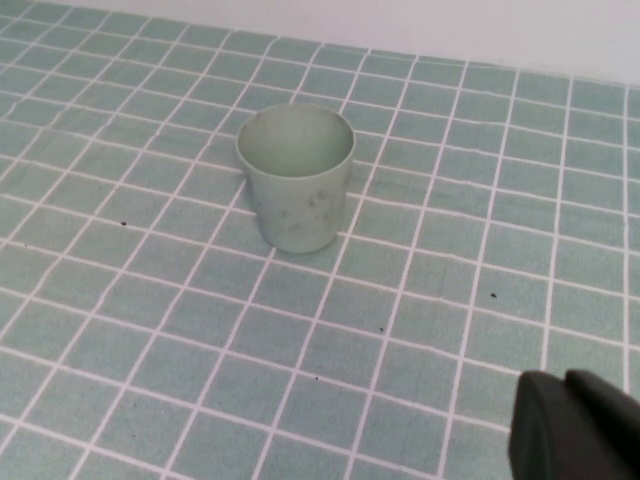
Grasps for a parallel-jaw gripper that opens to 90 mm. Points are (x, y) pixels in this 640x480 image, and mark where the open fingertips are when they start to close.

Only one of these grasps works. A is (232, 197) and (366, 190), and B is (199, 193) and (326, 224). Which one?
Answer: A

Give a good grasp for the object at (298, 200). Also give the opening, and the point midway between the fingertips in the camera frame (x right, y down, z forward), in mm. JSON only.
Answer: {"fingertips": [[232, 175], [363, 168]], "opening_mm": 90, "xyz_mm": [-14, -55, 414]}

